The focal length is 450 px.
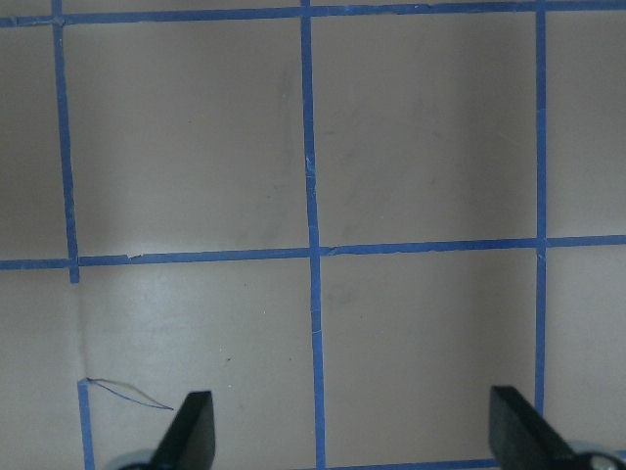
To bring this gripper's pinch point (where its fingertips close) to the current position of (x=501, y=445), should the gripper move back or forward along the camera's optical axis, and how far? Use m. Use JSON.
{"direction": "back", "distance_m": 0.024}

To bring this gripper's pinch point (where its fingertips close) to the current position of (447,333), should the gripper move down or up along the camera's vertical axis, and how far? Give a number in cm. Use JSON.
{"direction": "down", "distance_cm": 4.6}

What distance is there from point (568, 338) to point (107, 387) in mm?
489

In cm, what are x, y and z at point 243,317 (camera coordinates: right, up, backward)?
(-7.4, -8.5, -47.1)

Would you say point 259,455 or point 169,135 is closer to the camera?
point 169,135

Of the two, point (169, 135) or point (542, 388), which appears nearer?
point (169, 135)

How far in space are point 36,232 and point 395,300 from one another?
1.217 feet

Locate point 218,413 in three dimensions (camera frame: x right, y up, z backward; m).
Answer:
(-0.101, -0.188, -0.479)

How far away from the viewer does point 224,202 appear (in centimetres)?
46.0

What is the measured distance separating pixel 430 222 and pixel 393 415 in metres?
0.21

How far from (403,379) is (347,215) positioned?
0.18 meters

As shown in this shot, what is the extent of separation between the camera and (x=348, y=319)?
0.47 meters

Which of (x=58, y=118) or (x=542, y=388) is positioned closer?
(x=58, y=118)

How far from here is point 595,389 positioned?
0.49 meters

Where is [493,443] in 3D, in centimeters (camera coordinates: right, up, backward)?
(5.6, -6.5, -14.2)

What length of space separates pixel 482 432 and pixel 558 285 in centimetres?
17.6

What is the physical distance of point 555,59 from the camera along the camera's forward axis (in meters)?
0.46

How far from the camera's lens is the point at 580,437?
493 mm

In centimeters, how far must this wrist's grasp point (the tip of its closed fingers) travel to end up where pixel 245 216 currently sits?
32.1

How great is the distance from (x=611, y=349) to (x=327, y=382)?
0.31m

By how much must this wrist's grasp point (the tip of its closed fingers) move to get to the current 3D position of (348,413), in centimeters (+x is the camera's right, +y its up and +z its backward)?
(2.4, -13.2, -32.3)

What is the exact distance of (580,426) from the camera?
1.614 ft

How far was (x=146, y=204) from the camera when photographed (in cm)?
45.7

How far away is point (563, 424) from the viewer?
1.612 ft

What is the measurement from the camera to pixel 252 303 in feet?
1.54
